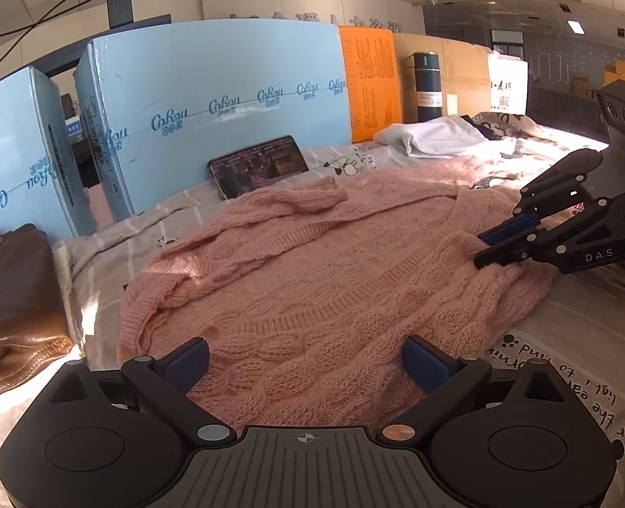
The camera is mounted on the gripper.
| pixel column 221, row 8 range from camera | 317.1 cm. |
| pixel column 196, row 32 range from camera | 33.9 cm. |
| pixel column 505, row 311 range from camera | 16.7 cm. |
